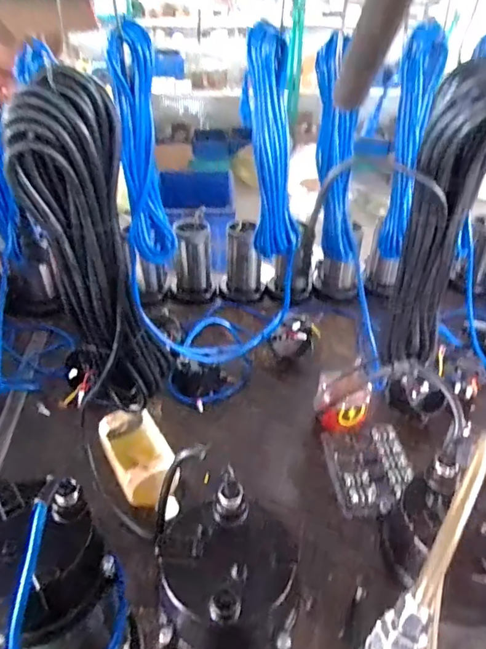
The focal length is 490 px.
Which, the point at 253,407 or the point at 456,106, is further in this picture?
the point at 253,407

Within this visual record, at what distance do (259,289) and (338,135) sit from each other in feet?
1.929

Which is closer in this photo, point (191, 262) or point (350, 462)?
point (350, 462)

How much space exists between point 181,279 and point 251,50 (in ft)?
2.086

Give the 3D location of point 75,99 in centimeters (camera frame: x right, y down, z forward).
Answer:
(-12.7, -17.1, 36.9)

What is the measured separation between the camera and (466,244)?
88.8 cm

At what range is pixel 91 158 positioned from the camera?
1.274ft

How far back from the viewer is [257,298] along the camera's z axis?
4.283 feet

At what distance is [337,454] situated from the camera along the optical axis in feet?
2.935

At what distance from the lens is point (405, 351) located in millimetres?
582

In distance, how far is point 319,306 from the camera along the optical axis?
1333mm

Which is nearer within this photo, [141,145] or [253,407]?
[141,145]

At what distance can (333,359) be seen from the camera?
3.719 ft

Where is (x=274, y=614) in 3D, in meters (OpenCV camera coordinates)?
(0.025, 0.231, 0.387)

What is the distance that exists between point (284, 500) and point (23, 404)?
556mm

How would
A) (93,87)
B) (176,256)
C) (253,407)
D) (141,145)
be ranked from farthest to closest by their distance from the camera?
(176,256)
(253,407)
(141,145)
(93,87)

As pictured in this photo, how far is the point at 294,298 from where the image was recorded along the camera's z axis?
1302 mm

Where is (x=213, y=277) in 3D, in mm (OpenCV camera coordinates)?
(-75, -121, 1250)

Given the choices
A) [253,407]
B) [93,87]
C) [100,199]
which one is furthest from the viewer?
[253,407]

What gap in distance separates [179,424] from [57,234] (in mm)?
578

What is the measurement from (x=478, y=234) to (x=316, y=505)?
88.7cm

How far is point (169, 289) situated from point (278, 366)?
1.251 ft

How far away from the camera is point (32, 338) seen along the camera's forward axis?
3.698ft
